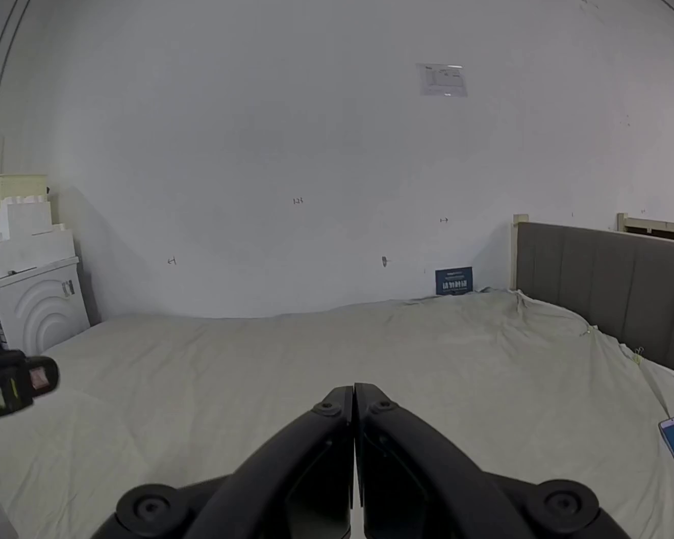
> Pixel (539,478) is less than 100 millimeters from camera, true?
no
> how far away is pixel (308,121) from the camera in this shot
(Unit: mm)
1097 millimeters
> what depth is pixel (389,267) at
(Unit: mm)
1210 millimeters
